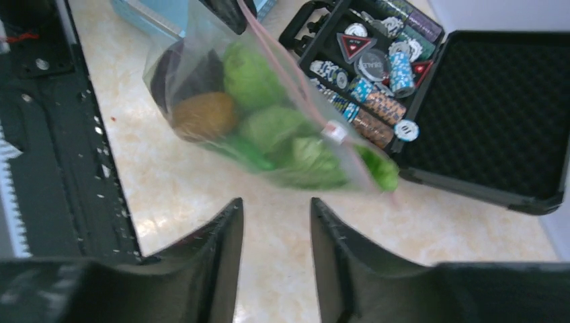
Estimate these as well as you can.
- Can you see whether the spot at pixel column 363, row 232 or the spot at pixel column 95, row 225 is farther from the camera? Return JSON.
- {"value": "spot at pixel column 363, row 232"}
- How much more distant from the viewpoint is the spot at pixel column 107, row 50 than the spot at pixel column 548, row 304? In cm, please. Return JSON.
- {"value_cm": 41.9}
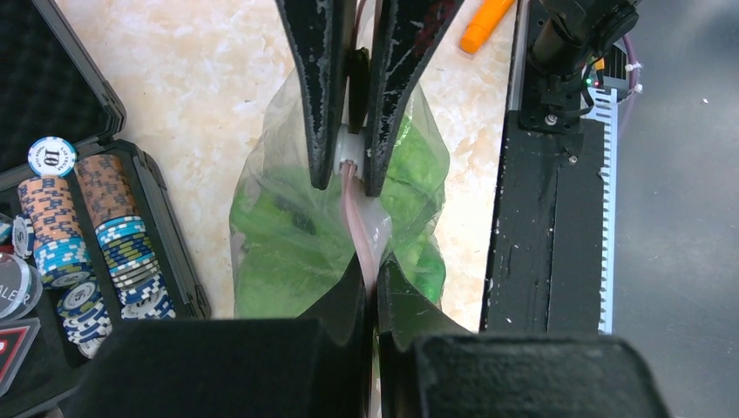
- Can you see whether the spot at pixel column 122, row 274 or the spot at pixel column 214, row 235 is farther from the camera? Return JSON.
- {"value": "spot at pixel column 214, row 235"}
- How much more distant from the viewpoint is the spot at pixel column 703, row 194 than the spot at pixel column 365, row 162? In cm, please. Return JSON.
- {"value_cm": 31.9}
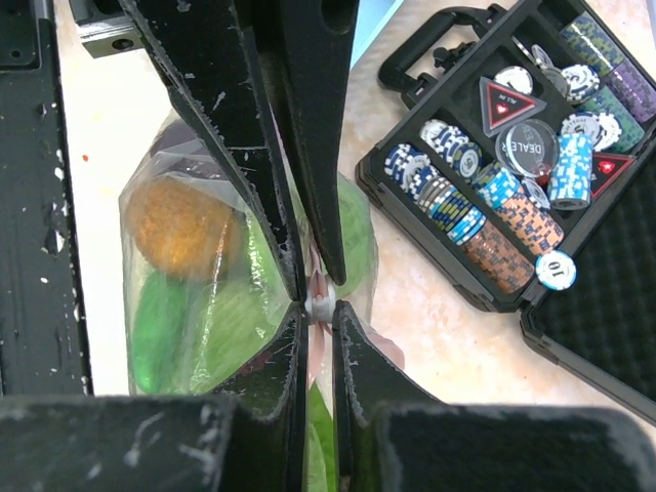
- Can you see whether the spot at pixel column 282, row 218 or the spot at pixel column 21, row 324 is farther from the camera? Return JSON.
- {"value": "spot at pixel column 21, row 324"}
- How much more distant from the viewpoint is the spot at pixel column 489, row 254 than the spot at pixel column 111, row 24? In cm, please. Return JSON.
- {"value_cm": 28.4}
